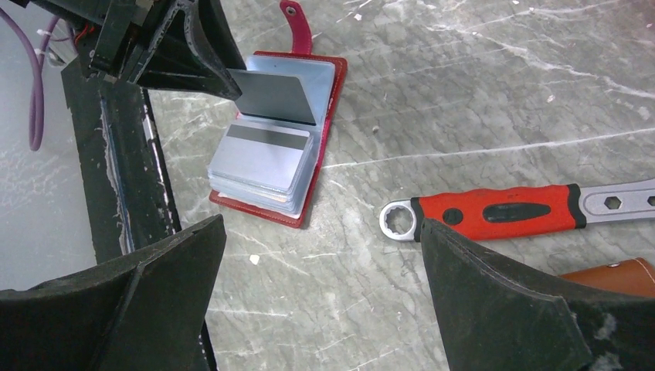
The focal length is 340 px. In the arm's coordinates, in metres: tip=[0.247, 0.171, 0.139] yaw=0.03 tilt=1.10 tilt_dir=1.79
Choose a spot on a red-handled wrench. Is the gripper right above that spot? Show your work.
Red-handled wrench: pixel (494, 212)
Going straight down, the gripper lands at: (383, 236)
Error right in the image ≈ 0.079 m
Error up in the image ≈ 0.015 m
Image right, in the arm's axes = (cos(yaw), sin(yaw)) = (cos(0.03), sin(0.03)) = (1.000, 0.030)
Image up, in the arm's axes = (-sin(yaw), cos(yaw)) = (-0.030, 1.000)
Move = error right · image right + error up · image up = 0.079 · (1.000, 0.030) + 0.015 · (-0.030, 1.000) = (0.079, 0.017) m
Target = tip + move = (0.247, 0.171) + (0.079, 0.017) = (0.326, 0.188) m
Distance to move = √(0.079² + 0.017²) = 0.081 m
Lined up (within 0.02 m)? 0.081 ≥ 0.02, so no
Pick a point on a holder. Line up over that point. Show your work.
Holder: pixel (324, 129)
Going straight down, the gripper lands at: (383, 236)
Error right in the image ≈ -0.051 m
Error up in the image ≈ 0.096 m
Image right, in the arm's axes = (cos(yaw), sin(yaw)) = (cos(0.03), sin(0.03)) = (1.000, 0.030)
Image up, in the arm's axes = (-sin(yaw), cos(yaw)) = (-0.030, 1.000)
Move = error right · image right + error up · image up = -0.051 · (1.000, 0.030) + 0.096 · (-0.030, 1.000) = (-0.054, 0.094) m
Target = tip + move = (0.247, 0.171) + (-0.054, 0.094) = (0.193, 0.265) m
Distance to move = √((-0.054)² + 0.094²) = 0.108 m
Lined up before moving (within 0.02 m)? 0.108 ≥ 0.02, so no
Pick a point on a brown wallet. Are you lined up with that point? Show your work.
Brown wallet: pixel (619, 275)
Going straight down, the gripper lands at: (383, 236)
Error right in the image ≈ 0.144 m
Error up in the image ≈ -0.026 m
Image right, in the arm's axes = (cos(yaw), sin(yaw)) = (cos(0.03), sin(0.03)) = (1.000, 0.030)
Image up, in the arm's axes = (-sin(yaw), cos(yaw)) = (-0.030, 1.000)
Move = error right · image right + error up · image up = 0.144 · (1.000, 0.030) + (-0.026) · (-0.030, 1.000) = (0.145, -0.022) m
Target = tip + move = (0.247, 0.171) + (0.145, -0.022) = (0.392, 0.149) m
Distance to move = √(0.145² + (-0.022)²) = 0.147 m
Lined up (within 0.02 m)? 0.147 ≥ 0.02, so no
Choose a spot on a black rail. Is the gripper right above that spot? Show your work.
Black rail: pixel (124, 171)
Going straight down, the gripper lands at: (383, 236)
Error right in the image ≈ -0.308 m
Error up in the image ≈ 0.082 m
Image right, in the arm's axes = (cos(yaw), sin(yaw)) = (cos(0.03), sin(0.03)) = (1.000, 0.030)
Image up, in the arm's axes = (-sin(yaw), cos(yaw)) = (-0.030, 1.000)
Move = error right · image right + error up · image up = -0.308 · (1.000, 0.030) + 0.082 · (-0.030, 1.000) = (-0.310, 0.073) m
Target = tip + move = (0.247, 0.171) + (-0.310, 0.073) = (-0.063, 0.244) m
Distance to move = √((-0.310)² + 0.073²) = 0.318 m
Lined up (within 0.02 m)? 0.318 ≥ 0.02, so no
